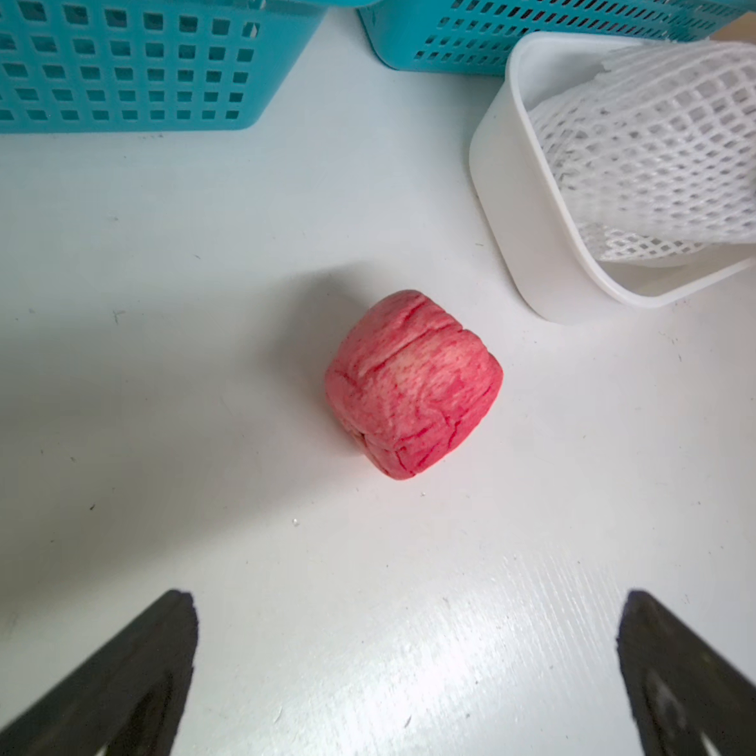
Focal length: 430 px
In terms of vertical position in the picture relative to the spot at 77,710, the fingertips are further up.
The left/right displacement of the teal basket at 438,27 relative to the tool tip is 17 mm to the right.
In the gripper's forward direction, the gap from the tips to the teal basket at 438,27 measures 232 mm.
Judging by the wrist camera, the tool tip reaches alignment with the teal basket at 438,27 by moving up.
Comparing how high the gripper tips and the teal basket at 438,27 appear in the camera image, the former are lower.
